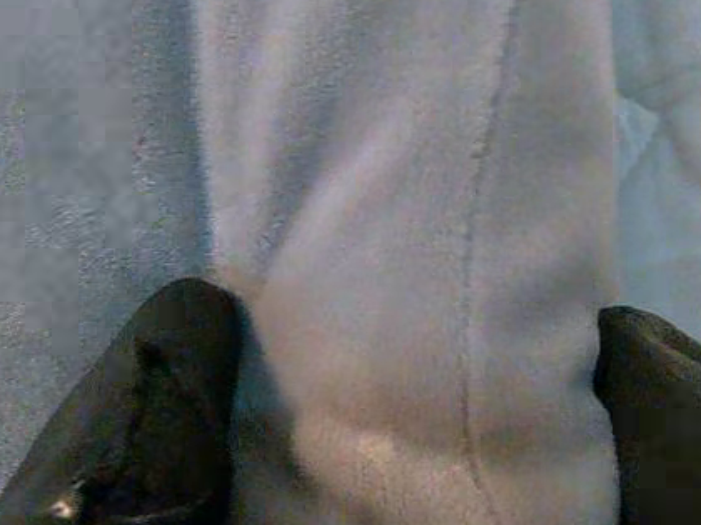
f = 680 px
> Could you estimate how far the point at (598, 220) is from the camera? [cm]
8.7 centimetres
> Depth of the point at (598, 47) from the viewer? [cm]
8.7 centimetres
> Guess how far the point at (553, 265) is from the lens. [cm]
8.2 centimetres
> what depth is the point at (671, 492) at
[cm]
7.3 centimetres
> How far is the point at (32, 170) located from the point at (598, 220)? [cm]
7.6 centimetres
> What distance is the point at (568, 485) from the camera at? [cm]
7.8 centimetres
